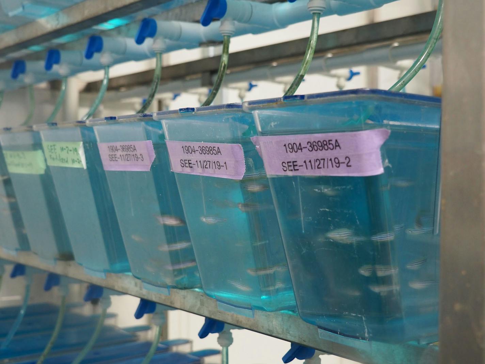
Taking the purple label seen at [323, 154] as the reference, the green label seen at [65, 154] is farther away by 26.6 centimetres.
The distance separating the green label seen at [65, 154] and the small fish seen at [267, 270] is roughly 27.6 centimetres.
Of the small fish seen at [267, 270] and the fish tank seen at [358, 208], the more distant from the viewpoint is the small fish.
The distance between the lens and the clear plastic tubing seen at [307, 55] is 64.9 centimetres.
